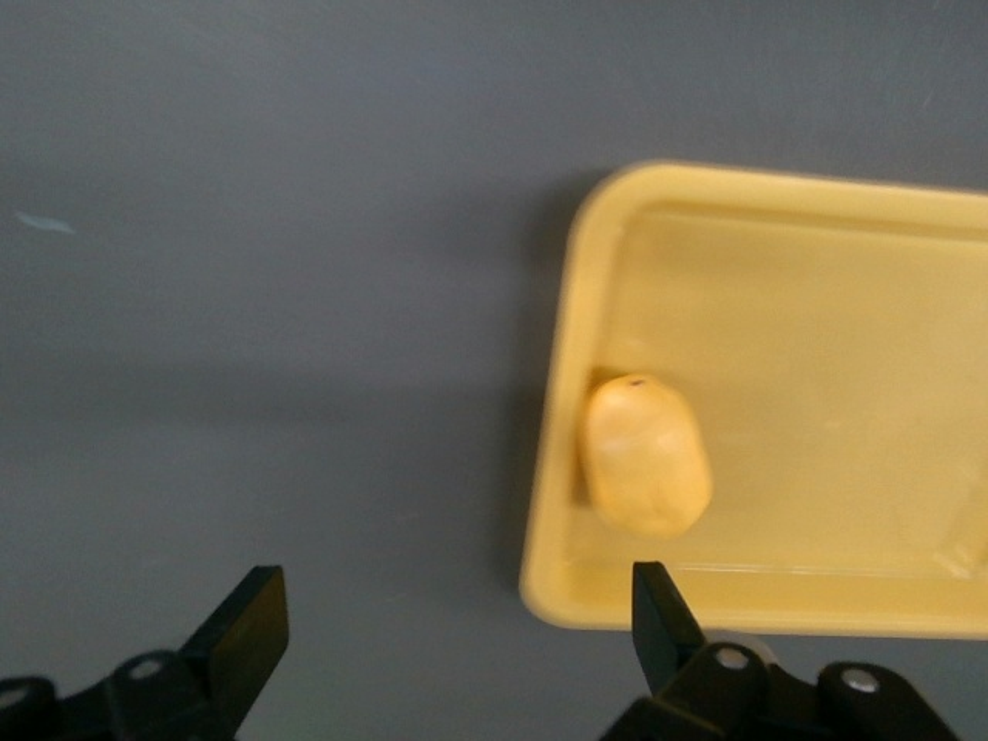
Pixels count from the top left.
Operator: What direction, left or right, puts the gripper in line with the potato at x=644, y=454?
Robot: right
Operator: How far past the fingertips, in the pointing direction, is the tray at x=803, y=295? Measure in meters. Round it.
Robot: 0.14 m
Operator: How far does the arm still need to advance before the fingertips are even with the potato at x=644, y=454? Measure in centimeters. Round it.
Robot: 11 cm
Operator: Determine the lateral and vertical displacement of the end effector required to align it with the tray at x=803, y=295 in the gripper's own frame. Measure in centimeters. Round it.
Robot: 16 cm right, 9 cm up
